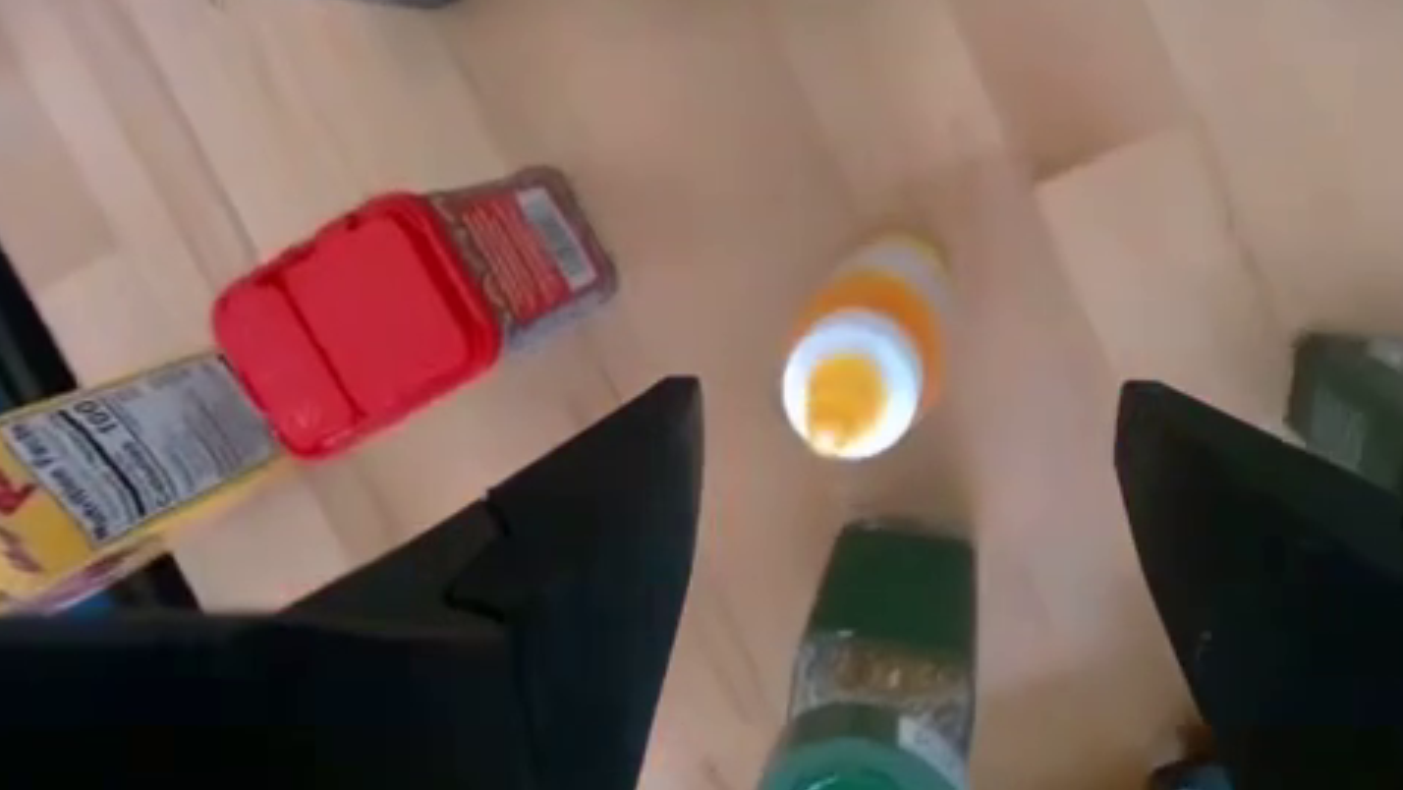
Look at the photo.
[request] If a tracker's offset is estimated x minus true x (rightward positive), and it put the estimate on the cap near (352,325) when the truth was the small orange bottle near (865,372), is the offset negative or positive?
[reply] Negative.
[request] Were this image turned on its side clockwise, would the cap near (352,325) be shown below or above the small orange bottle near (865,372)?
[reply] Above.
